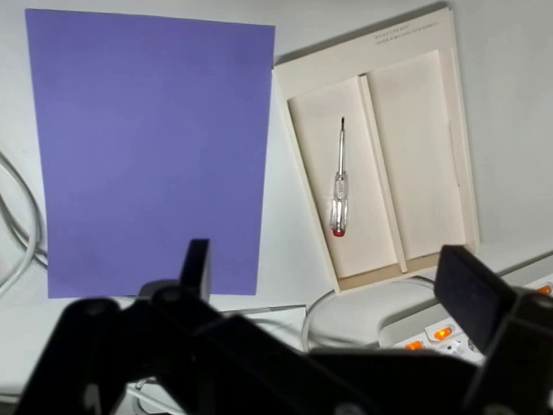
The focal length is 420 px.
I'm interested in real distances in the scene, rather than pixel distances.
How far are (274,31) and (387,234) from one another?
27.5 centimetres

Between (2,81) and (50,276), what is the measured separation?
23.8 centimetres

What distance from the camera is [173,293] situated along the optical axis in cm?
11.3

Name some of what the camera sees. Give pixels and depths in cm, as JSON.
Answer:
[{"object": "flat purple rectangular sheet", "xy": [152, 150], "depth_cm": 47.8}]

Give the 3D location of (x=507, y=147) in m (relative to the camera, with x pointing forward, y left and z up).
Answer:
(0.514, -0.269, 0.070)

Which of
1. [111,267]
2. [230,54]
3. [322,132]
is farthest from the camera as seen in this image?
[111,267]

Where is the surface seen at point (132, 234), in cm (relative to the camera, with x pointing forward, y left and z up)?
(51.0, 17.7, -3.3)

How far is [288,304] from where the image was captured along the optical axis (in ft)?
1.85

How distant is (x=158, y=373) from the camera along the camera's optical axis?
0.375 ft

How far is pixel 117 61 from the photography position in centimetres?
44.3

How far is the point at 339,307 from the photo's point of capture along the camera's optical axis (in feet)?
1.85

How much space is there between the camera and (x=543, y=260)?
0.57m

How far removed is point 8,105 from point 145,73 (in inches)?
6.18

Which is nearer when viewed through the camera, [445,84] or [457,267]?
[457,267]

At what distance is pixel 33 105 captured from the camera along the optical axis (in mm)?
450

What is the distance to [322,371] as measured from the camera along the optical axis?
79 mm

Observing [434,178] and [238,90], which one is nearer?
[238,90]

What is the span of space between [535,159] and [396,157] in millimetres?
167
